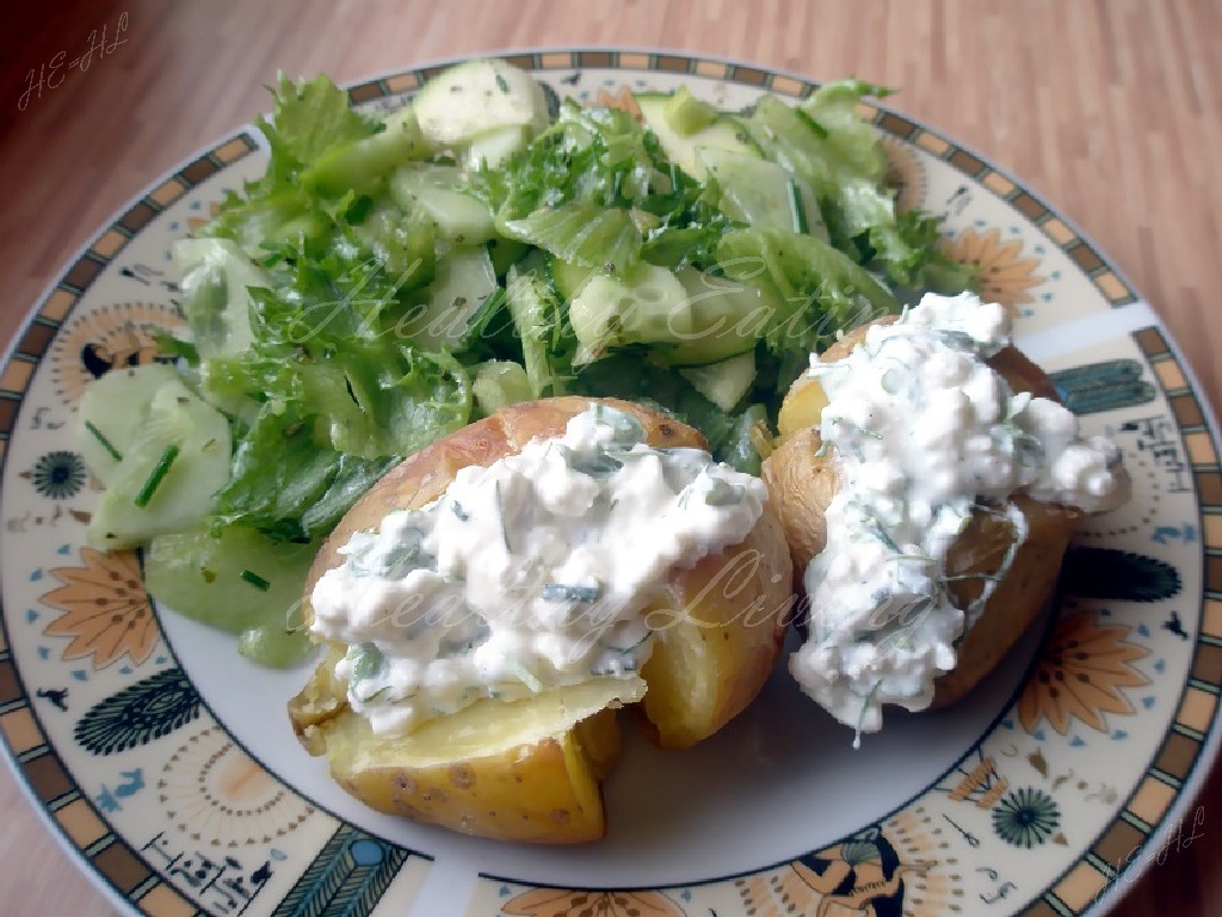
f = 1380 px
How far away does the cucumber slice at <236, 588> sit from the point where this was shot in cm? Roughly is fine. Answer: That's 30 cm.
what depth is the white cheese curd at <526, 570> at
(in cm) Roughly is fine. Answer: Depth: 25 cm.
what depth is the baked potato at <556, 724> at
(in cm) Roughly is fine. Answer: The baked potato at <556, 724> sits about 25 cm away.
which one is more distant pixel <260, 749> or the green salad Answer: The green salad lies farther out.
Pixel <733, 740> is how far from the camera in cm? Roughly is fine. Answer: Its depth is about 29 cm.
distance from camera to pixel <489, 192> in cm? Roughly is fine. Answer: Looks like 33 cm.
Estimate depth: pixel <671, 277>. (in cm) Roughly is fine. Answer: About 32 cm.
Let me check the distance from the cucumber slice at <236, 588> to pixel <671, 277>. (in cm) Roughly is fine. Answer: They're about 12 cm apart.
